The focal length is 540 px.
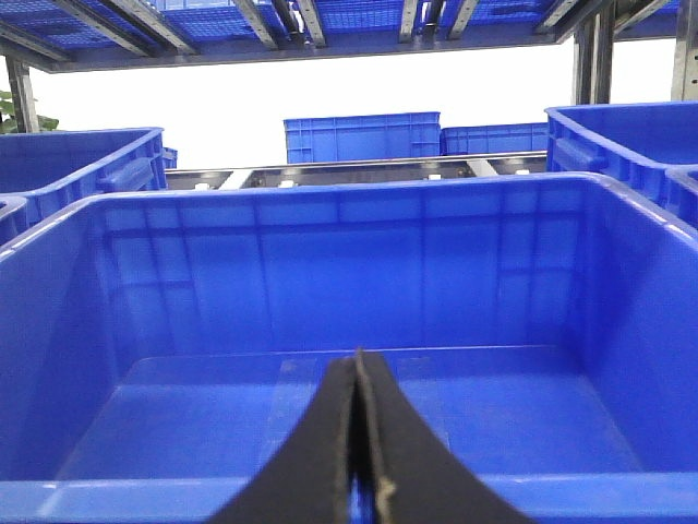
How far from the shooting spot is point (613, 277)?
15.69 inches

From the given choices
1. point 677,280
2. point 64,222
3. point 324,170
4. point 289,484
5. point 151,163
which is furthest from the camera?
point 324,170

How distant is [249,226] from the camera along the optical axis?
1.494 ft

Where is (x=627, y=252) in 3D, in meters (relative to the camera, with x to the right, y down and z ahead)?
(0.196, 0.002, 0.376)

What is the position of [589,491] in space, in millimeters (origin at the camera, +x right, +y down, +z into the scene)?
(70, 69, 156)

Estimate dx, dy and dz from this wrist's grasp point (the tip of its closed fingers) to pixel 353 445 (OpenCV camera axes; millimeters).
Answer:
(-2, 1, -27)

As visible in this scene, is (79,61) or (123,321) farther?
(79,61)

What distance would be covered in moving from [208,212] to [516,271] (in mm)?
268

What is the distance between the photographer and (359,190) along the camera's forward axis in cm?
44.0

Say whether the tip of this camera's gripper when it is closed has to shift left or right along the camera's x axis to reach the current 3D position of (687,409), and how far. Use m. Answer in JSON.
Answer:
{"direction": "right", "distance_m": 0.192}

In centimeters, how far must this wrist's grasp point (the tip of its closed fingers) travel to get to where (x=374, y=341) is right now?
38.4

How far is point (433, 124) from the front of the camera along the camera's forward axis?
4.969ft

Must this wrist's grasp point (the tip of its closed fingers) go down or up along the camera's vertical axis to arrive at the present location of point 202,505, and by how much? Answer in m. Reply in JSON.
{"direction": "down", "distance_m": 0.045}

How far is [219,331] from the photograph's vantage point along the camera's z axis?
49.8 cm

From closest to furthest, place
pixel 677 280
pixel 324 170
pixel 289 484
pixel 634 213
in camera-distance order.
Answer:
pixel 289 484 < pixel 677 280 < pixel 634 213 < pixel 324 170

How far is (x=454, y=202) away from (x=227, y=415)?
0.832 feet

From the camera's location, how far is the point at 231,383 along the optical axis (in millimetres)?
473

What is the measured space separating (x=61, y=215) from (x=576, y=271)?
1.362ft

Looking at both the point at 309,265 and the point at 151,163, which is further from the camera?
the point at 151,163

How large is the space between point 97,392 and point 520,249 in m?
0.37

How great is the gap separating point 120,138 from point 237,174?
1.212ft

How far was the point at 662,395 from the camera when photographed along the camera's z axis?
334mm

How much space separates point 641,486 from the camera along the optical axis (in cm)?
15.6

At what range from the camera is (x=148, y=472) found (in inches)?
15.19

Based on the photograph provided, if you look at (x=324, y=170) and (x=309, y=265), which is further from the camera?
(x=324, y=170)

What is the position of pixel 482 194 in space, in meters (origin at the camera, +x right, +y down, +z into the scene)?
(0.112, -0.045, 0.439)

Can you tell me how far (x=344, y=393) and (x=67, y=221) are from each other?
0.38 m
